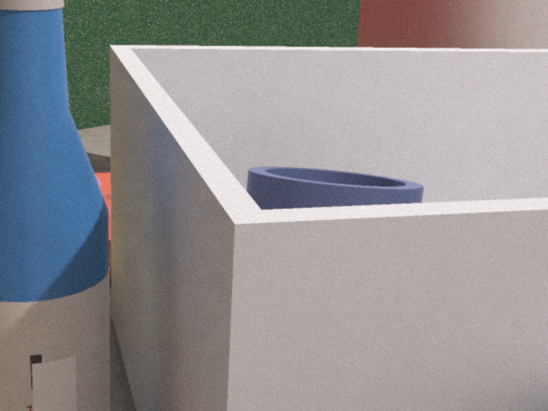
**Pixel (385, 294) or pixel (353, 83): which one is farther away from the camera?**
Pixel (353, 83).

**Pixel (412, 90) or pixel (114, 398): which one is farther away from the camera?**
Pixel (412, 90).

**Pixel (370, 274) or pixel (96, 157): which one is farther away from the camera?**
Pixel (96, 157).

